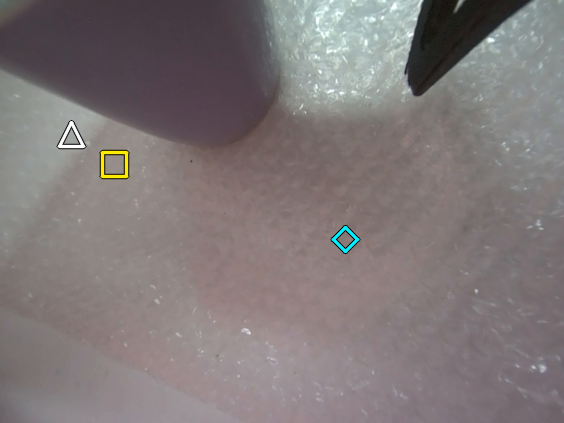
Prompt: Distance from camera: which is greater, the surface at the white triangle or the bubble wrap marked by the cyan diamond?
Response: surface at the white triangle

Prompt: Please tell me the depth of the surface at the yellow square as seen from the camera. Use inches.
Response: 6.0

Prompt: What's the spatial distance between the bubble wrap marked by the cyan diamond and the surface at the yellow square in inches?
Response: 5.6

